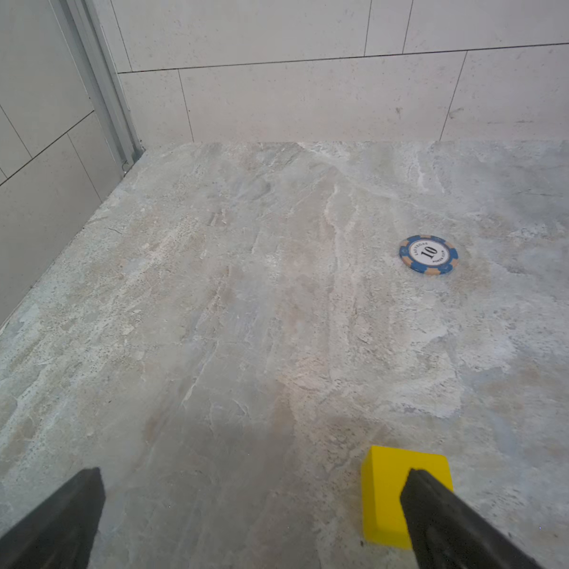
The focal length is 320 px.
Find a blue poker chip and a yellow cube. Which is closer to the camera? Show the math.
Blue poker chip: pixel (429, 255), depth ≈ 24.3 cm
Yellow cube: pixel (388, 465), depth ≈ 13.2 cm
Depths: 13.2 < 24.3
Closer to the camera: yellow cube
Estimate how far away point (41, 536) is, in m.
0.067
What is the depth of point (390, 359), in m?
0.196
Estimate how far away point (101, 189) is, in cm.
42.9
